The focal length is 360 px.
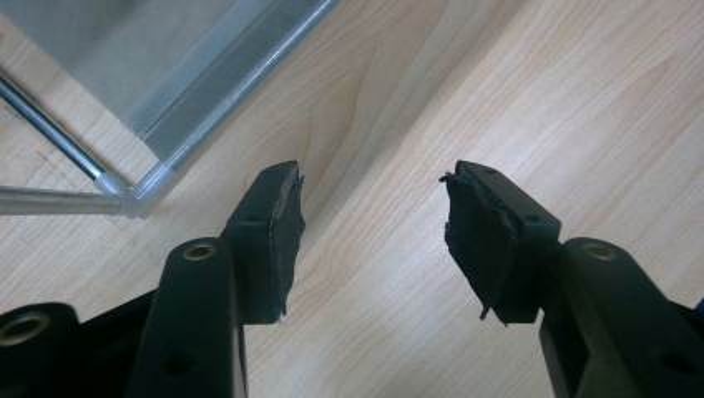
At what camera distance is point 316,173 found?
21.3 cm

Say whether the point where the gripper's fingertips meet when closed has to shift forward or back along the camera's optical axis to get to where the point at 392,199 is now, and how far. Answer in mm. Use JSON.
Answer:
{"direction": "forward", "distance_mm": 108}

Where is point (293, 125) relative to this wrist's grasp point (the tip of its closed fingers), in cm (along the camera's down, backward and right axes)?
(-3.9, -10.4, -3.9)

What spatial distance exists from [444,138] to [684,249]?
17.2 centimetres

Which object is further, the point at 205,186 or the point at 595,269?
the point at 205,186

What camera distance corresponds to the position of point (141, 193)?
196mm

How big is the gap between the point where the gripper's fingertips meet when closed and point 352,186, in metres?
0.106

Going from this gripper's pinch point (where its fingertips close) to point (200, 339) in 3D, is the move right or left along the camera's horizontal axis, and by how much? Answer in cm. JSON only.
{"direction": "left", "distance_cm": 2.8}

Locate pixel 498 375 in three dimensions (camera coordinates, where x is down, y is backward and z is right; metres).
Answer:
(0.108, -0.218, 0.089)

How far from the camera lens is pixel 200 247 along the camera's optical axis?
0.253 feet

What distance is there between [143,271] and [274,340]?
8.5 cm

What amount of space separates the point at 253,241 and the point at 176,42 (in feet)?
0.591

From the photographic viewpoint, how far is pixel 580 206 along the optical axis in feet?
0.735

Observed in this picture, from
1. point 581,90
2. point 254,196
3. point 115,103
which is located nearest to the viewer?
point 254,196

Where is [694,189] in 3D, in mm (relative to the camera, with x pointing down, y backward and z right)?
(-6, -230, 220)

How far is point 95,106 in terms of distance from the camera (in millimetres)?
203

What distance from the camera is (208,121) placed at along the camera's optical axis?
0.679ft

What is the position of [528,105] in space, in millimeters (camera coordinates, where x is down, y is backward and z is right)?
(-59, -223, 110)

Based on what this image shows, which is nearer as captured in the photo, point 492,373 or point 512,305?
point 512,305

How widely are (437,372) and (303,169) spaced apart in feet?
0.477

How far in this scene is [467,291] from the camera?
21.8 cm

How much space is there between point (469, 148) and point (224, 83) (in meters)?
0.150

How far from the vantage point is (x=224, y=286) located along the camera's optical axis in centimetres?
6.6

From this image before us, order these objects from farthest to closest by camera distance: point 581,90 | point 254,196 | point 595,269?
point 581,90 → point 254,196 → point 595,269

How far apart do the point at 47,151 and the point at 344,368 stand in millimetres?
210

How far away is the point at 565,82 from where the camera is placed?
8.85 inches

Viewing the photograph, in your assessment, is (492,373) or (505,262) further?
(492,373)
